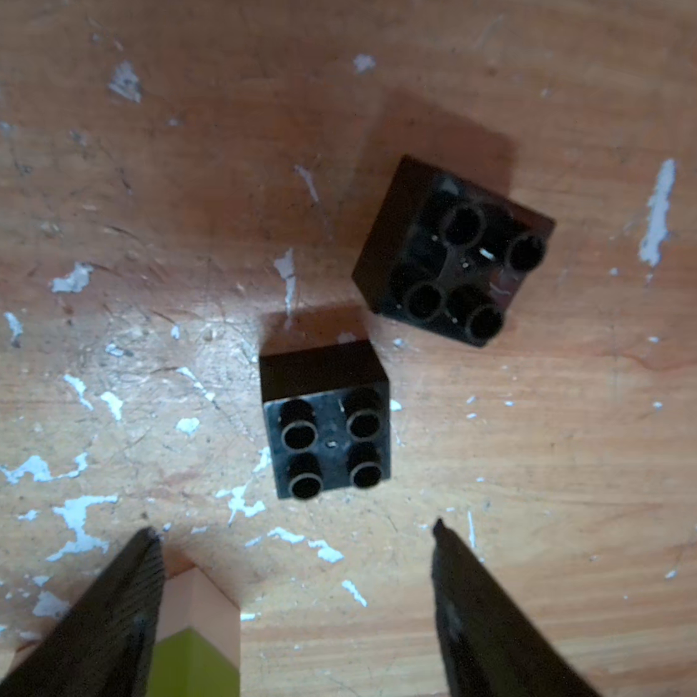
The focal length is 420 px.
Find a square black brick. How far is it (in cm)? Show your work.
Position in the image: (327, 398)
Opposite edges: (266, 430), (389, 411)
Size in the image = √((389 − 266)² + (430 − 411)²) = 124 px
Physical size ≈ 3.1 cm
Distance from the camera = focal length × physical size ÷ size in the image = 420 × 3.1 ÷ 124 = 10.5 cm
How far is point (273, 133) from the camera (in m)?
0.094
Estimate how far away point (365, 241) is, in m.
0.107
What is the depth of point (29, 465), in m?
0.123
